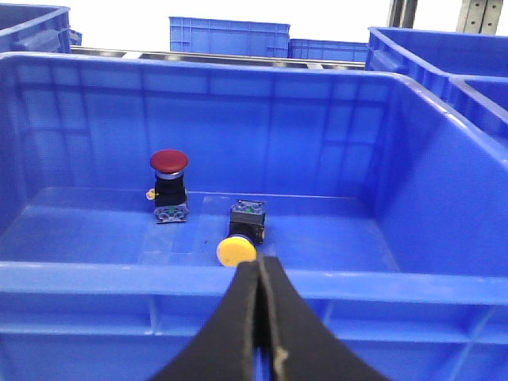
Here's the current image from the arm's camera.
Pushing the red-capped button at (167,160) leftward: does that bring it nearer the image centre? no
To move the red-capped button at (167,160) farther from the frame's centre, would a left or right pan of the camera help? right
